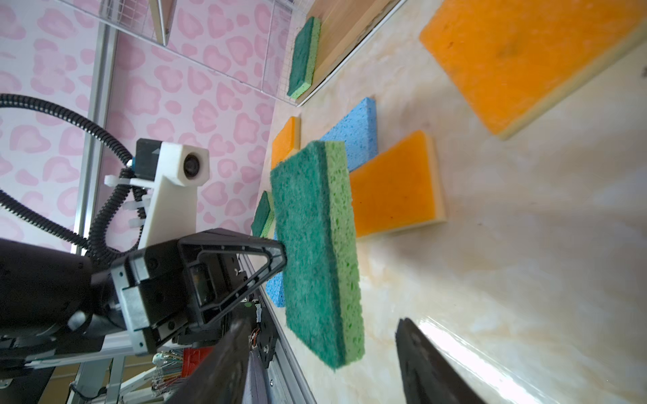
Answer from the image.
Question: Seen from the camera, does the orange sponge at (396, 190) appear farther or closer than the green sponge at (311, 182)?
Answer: farther

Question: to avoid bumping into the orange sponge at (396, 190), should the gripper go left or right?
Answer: left

